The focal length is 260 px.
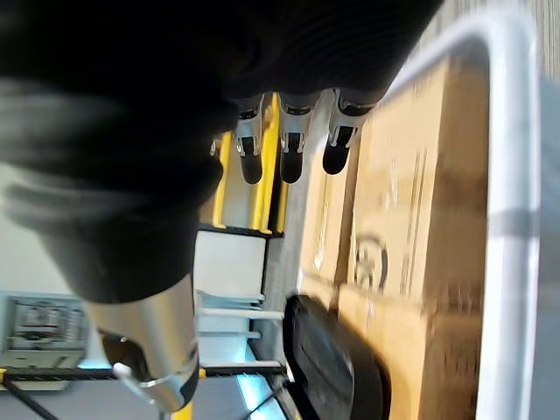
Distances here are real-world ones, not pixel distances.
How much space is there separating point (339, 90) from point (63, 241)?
96mm

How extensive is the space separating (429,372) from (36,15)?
1.175ft

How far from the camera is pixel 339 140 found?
139 mm

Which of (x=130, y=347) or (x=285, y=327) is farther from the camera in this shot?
(x=285, y=327)

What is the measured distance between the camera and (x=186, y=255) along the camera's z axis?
0.244 ft

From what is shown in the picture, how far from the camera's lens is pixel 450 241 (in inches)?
10.98

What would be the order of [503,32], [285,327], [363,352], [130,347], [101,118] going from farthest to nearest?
[285,327] > [363,352] > [503,32] > [130,347] > [101,118]

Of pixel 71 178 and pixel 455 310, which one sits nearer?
pixel 71 178

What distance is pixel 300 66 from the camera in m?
0.060

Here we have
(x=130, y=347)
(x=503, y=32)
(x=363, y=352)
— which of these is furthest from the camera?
(x=363, y=352)

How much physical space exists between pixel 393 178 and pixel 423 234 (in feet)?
0.298

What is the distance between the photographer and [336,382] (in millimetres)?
372

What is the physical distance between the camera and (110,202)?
54 millimetres

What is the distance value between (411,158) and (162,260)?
0.325 m

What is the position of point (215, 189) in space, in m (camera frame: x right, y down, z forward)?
(-0.015, -0.008, 0.071)

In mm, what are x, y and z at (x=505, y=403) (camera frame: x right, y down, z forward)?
(199, 157, 220)

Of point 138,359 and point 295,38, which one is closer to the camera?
point 295,38

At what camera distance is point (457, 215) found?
0.281m

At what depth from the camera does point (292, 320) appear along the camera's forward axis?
528mm

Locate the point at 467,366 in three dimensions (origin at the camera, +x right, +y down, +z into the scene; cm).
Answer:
(20.5, 15.3, 27.5)

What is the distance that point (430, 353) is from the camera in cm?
27.2

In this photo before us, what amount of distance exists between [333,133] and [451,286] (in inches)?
9.41

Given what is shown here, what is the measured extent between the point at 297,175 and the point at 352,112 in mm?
62
